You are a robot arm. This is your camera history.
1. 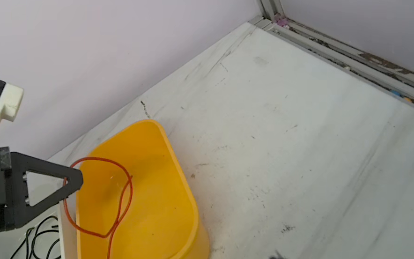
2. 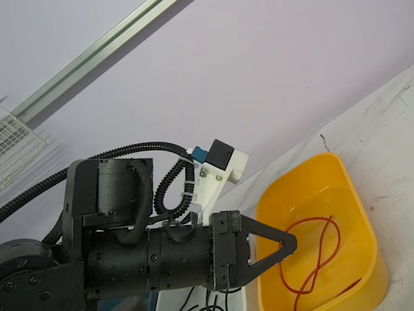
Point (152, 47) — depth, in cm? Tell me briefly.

Depth: 64.4 cm.

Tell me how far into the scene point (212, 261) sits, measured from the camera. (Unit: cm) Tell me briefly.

It's about 31.8 cm away.

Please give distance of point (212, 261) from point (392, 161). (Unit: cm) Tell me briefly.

My estimate is 32.9 cm.

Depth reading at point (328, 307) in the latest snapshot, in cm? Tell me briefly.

Close to 31.5 cm.

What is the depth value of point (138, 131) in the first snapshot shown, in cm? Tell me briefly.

About 52.4 cm.

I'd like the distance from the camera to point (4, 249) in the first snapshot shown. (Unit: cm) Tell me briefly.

Depth: 50.4 cm.

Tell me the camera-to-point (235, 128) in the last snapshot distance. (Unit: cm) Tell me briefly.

It's about 71.4 cm away.

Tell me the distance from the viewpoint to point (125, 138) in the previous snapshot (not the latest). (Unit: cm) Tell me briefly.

Point (125, 138) in the previous snapshot (not the latest) sits about 52.6 cm away.

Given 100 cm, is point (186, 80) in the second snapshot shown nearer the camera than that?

yes

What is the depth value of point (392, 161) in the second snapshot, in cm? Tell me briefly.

Around 45.0 cm.

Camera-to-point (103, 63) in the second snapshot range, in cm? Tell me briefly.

Approximately 67.1 cm.

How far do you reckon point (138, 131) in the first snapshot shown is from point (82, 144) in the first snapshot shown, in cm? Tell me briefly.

roughly 20.9 cm

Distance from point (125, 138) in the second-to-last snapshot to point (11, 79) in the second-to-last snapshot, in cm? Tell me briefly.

It comes to 29.4 cm.

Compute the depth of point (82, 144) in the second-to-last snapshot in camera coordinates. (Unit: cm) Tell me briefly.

Maybe 66.0 cm.

